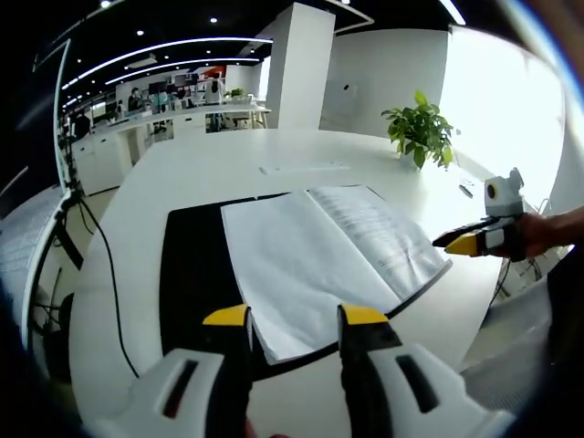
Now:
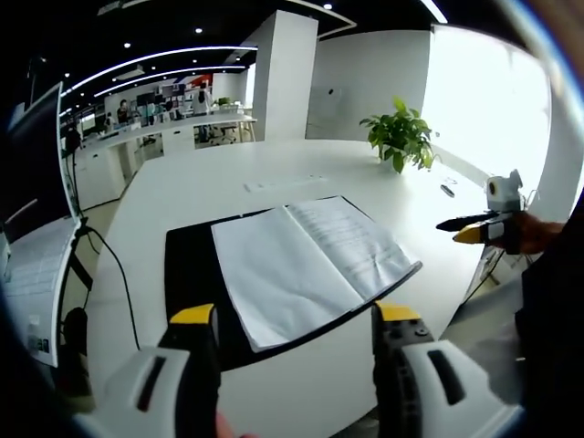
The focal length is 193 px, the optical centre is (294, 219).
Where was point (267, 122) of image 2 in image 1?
[281, 114]
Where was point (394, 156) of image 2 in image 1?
[415, 151]
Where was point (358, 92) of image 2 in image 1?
[374, 89]
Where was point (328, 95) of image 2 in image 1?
[343, 90]
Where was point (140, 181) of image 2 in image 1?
[147, 161]
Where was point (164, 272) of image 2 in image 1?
[162, 257]
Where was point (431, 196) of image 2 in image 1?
[449, 195]
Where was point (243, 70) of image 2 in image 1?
[257, 63]
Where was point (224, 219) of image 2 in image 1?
[236, 200]
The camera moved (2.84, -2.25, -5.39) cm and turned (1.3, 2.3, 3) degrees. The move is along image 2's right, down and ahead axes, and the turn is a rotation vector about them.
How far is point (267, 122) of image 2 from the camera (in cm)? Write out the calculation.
Same point in image 1: (281, 114)
Lens distortion: too large to triangulate
Depth by eye ≈ 262.3 cm
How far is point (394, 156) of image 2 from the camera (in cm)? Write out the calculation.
Same point in image 1: (415, 151)
Lens distortion: too large to triangulate
Depth by eye ≈ 76.3 cm
